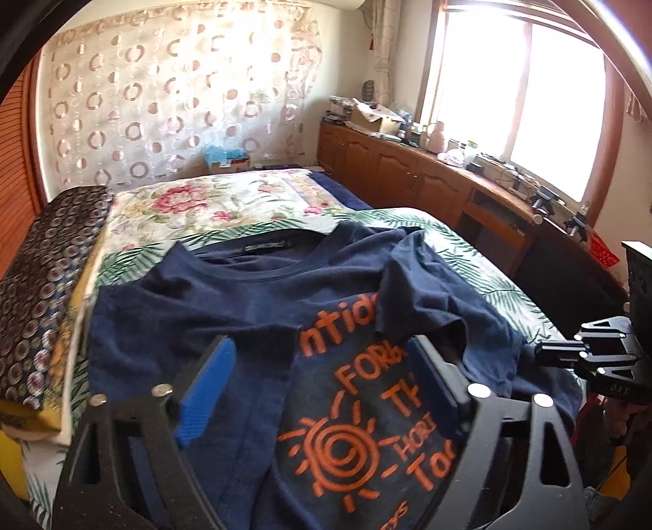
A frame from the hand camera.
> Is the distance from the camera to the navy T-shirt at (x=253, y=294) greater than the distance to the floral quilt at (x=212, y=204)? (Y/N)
N.
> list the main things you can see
A navy T-shirt, a bed with patterned covers, black gripper jaws, a circle-patterned curtain, wooden cabinets with clutter on top, and a bright window.
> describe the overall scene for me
A bedroom seen through a wide-angle lens, with a navy T-shirt with an orange print laid on a bed covered in floral and leaf-patterned fabric. Black gripper jaws, one with a visible blue pad, reach in from the bottom. Behind the bed are a patterned curtain, a wooden cabinet run and a bright window.
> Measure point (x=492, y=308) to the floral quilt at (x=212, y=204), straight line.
0.999 m.
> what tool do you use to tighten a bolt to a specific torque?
A torque wrench
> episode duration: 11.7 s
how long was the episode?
11.7 s
